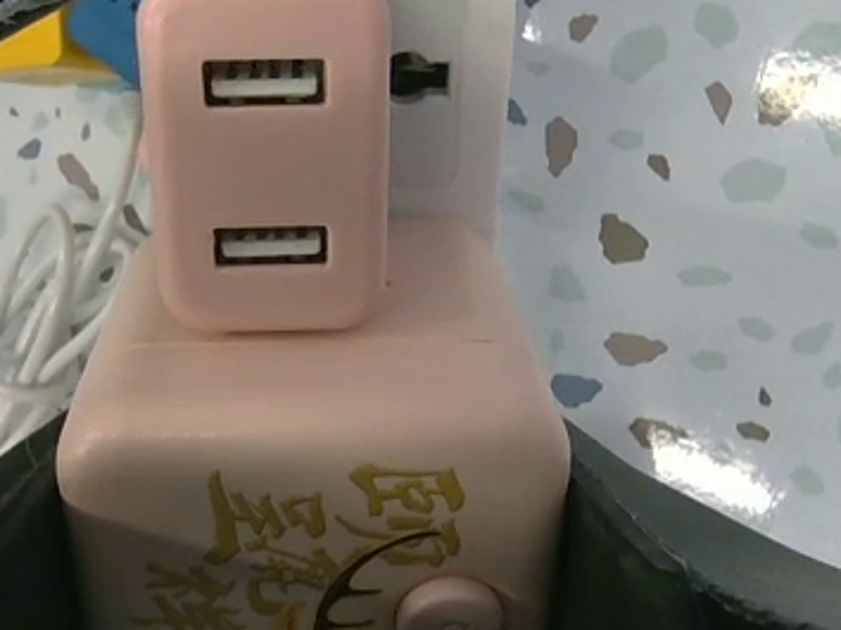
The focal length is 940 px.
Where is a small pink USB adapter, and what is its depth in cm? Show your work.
Location: (262, 27)
Opposite edges: (146, 133), (388, 133)
Span in the image = 388 - 146 = 242 px
Physical span ~ 2.7 cm
Distance = focal length * physical span / span in the image = 940 * 2.7 / 242 = 10.5 cm
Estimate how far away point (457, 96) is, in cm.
13.5
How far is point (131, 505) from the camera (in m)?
0.100
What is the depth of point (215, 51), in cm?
9.9
